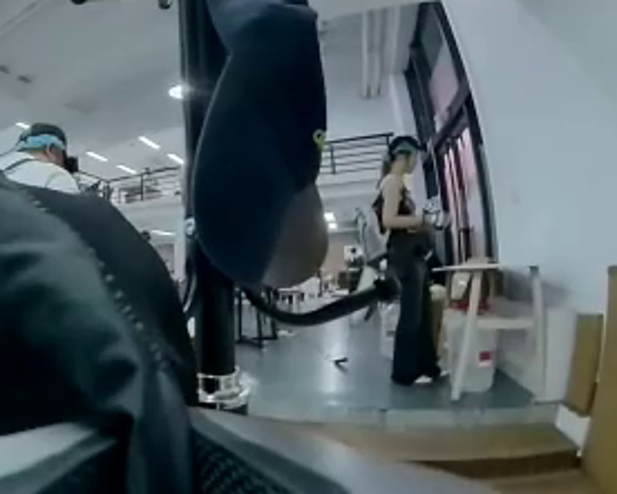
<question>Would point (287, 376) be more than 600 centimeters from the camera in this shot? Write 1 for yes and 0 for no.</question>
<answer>0</answer>
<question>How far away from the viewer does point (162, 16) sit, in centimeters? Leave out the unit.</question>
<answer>192.7</answer>
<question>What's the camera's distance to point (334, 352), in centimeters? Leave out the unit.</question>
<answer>307.9</answer>
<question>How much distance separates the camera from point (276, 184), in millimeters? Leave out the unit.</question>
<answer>206</answer>
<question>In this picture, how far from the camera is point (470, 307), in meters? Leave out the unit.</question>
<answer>1.924</answer>
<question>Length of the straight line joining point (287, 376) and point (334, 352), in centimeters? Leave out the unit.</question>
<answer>68.5</answer>
